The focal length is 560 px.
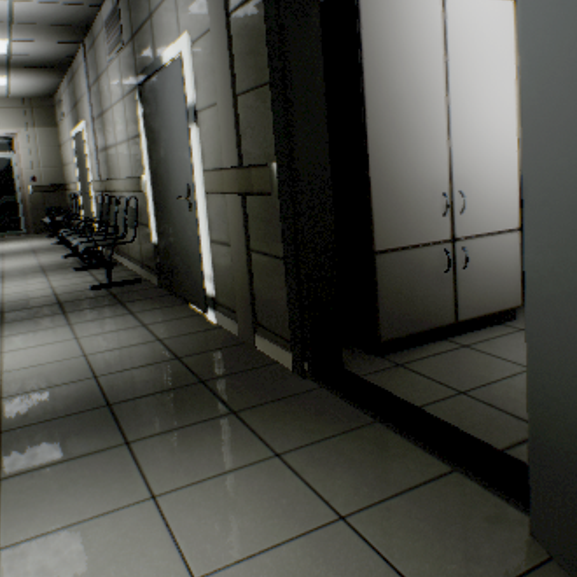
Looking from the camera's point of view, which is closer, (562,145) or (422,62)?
(562,145)

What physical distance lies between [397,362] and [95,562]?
1.92 m

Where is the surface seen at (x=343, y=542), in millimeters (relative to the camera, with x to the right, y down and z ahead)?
(175, 772, 1793)

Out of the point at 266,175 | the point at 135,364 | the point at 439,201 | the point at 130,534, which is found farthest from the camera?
the point at 135,364

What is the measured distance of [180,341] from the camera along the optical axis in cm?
403

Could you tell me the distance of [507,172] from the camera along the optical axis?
3547mm

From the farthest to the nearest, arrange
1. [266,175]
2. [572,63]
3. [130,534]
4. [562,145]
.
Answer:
1. [266,175]
2. [130,534]
3. [562,145]
4. [572,63]

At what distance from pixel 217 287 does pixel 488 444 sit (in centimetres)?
259

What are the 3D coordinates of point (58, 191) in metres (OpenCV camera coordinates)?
(-5.75, -2.51, 14.22)

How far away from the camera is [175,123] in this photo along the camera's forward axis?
15.0 feet

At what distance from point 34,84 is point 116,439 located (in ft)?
37.3

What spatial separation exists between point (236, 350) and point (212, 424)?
106 cm

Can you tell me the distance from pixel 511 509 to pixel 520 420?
66 centimetres

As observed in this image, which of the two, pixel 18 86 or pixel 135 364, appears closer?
pixel 135 364

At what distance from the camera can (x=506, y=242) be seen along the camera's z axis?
3.63 metres

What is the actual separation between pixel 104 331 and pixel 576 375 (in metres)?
3.79

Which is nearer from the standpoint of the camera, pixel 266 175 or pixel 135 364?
pixel 266 175

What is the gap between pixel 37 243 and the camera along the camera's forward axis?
11.7 meters

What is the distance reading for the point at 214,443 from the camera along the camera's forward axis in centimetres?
251

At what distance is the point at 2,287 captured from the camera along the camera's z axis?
684 cm

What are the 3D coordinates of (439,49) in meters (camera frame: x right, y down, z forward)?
(0.90, -1.42, 3.16)

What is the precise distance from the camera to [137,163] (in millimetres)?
6280

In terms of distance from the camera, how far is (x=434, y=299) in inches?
135
